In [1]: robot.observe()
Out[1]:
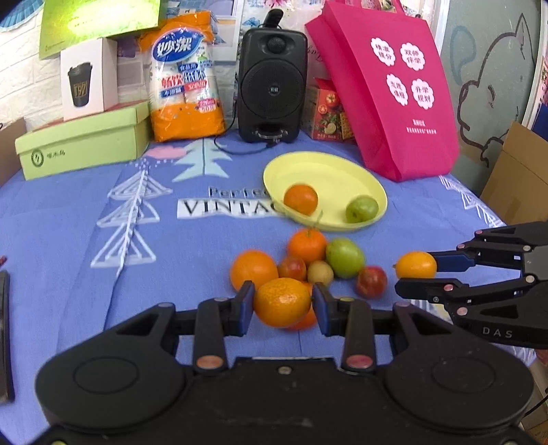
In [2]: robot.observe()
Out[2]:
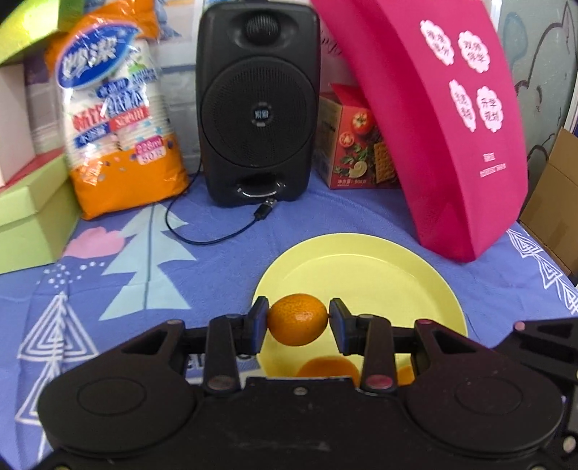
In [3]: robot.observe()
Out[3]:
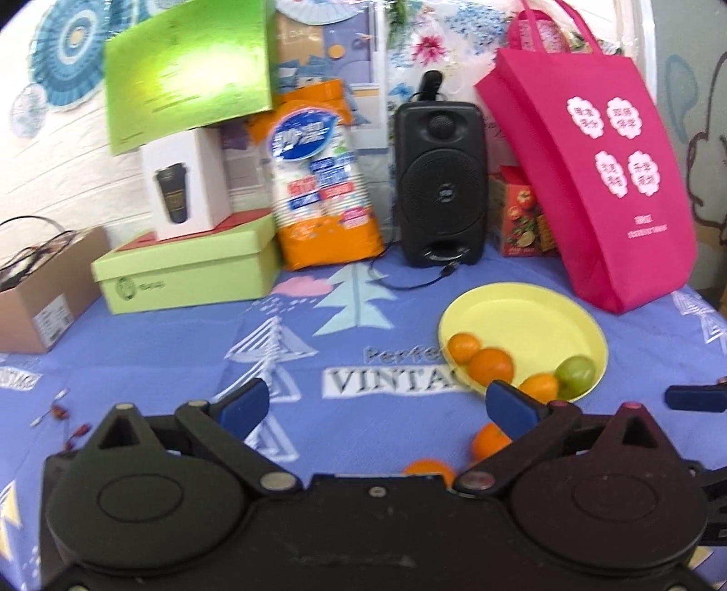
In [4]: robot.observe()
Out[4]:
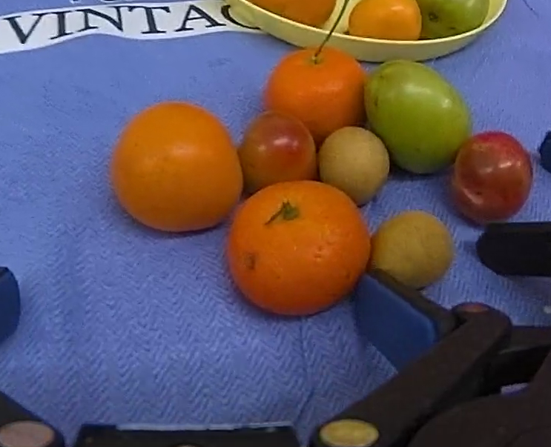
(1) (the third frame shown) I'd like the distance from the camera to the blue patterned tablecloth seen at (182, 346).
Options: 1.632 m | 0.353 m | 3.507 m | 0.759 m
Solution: 0.353 m
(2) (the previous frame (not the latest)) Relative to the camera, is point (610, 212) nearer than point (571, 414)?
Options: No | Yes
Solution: No
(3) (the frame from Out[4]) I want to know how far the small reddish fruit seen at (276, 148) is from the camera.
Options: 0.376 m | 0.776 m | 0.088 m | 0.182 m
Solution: 0.182 m
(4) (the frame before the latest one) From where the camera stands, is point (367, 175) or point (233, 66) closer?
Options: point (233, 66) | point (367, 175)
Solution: point (233, 66)
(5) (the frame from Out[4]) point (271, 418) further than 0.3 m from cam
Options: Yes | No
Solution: No
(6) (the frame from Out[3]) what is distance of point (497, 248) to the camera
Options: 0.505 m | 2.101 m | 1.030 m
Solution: 0.505 m
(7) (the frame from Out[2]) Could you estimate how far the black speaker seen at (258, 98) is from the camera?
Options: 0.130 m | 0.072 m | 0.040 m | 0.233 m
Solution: 0.233 m
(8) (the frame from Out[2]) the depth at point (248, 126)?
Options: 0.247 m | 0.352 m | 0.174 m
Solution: 0.247 m
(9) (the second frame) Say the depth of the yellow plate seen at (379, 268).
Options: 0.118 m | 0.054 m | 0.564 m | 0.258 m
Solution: 0.258 m
